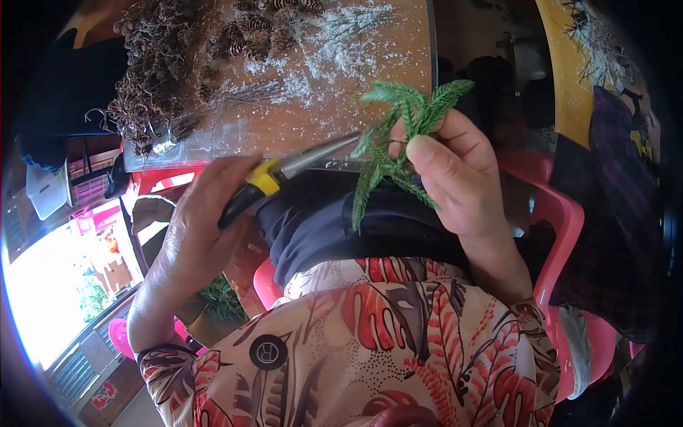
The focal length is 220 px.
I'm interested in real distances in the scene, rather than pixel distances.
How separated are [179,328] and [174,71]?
0.937 metres

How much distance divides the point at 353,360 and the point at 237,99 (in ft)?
1.142

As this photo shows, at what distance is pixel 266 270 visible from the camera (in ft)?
1.398

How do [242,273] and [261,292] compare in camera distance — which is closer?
[261,292]

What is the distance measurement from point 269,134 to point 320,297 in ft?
0.701

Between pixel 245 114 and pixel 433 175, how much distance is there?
264 millimetres

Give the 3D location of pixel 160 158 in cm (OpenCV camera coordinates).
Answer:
(-37.5, -12.9, 33.6)

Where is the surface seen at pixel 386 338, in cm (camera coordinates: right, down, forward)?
(4.3, 10.6, 17.2)

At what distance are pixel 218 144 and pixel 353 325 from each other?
1.029ft

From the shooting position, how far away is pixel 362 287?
0.701 ft

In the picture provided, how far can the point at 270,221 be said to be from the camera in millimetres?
424

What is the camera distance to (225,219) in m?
0.156

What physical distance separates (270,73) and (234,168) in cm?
17.2

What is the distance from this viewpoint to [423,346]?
166 millimetres

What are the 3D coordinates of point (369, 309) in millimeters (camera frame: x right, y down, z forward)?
(31, 89, 203)

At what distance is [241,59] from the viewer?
0.765ft

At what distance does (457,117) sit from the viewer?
119 millimetres

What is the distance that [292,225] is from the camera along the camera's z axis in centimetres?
39.5

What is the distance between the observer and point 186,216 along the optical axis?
5.22 inches
